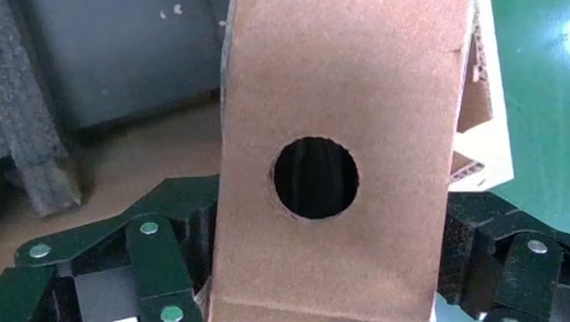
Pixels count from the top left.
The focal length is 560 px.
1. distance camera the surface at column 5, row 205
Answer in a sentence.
The surface at column 5, row 205 sits 50.8 centimetres from the camera.
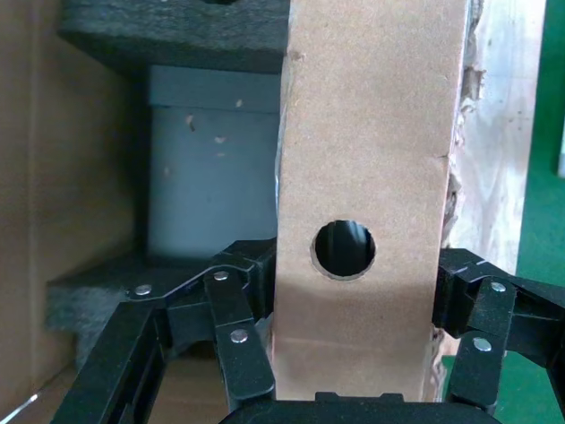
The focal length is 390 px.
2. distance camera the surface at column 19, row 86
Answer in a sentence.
The surface at column 19, row 86 sits 31.2 centimetres from the camera.
